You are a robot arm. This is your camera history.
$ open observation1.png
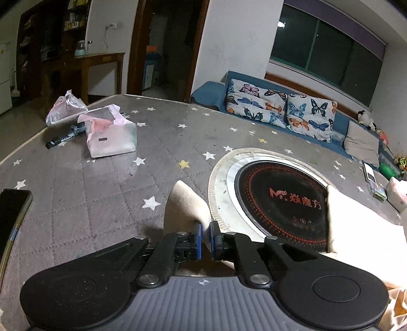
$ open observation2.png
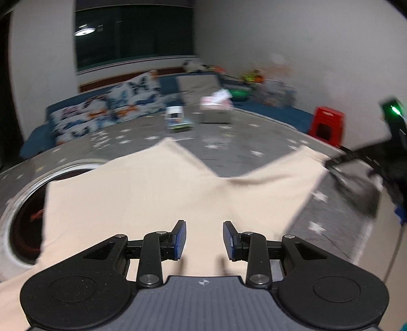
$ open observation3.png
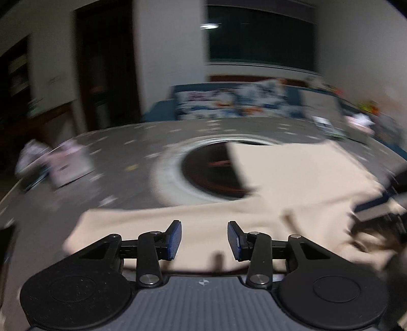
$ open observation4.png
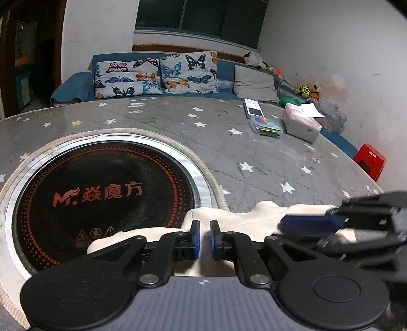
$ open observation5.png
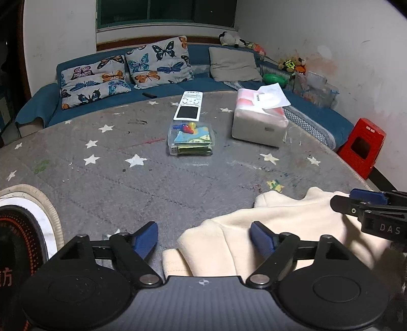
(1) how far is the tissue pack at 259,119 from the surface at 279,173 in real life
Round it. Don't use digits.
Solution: Nine centimetres
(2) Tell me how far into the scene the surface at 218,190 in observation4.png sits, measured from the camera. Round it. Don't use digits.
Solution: Twenty-three centimetres
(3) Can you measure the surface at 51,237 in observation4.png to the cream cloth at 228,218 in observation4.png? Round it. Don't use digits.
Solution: Eighteen centimetres
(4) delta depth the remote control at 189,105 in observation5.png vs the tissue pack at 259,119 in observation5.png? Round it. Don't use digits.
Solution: Nine centimetres
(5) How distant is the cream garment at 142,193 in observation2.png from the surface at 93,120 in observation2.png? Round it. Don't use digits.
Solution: One hundred sixty-eight centimetres
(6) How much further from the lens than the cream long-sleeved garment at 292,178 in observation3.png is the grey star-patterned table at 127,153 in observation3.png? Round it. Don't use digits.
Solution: Thirteen centimetres
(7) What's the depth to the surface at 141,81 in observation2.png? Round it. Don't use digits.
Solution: One hundred seventy-seven centimetres
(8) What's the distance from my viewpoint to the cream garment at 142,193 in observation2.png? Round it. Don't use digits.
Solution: Twenty-six centimetres
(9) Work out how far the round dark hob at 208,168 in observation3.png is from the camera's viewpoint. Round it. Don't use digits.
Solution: Thirty-five centimetres
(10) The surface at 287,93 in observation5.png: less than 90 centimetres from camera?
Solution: No
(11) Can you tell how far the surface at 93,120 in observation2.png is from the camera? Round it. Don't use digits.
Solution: One hundred fifty-one centimetres
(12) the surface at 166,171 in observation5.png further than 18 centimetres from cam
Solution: Yes
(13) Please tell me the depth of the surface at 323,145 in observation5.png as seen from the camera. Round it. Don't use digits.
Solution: Thirty-three centimetres
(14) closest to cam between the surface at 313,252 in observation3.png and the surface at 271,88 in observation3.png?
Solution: The surface at 313,252 in observation3.png
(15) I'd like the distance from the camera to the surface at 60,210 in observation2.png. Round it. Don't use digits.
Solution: Twenty-three centimetres
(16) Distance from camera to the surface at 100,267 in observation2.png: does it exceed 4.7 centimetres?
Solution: Yes
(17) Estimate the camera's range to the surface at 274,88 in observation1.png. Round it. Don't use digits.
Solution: One hundred seventy-four centimetres
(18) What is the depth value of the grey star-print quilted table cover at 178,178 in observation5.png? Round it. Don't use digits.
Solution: Twenty-three centimetres
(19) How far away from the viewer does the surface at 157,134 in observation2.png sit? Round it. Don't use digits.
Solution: Forty-six centimetres
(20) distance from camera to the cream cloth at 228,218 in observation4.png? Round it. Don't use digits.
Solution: Eighteen centimetres
